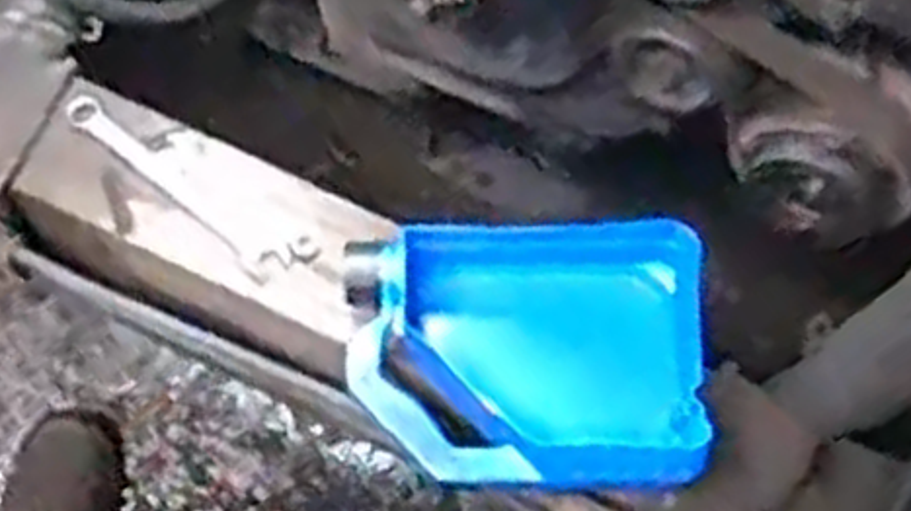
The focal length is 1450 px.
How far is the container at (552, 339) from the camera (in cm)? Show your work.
Endpoints: (345, 355), (706, 355)
Physical span: about 23.0 cm
Span in pixels = 706 - 345 = 361 px
Distance from the camera = focal length * physical span / span in pixels = 1450 * 23.0 / 361 = 92.4 cm
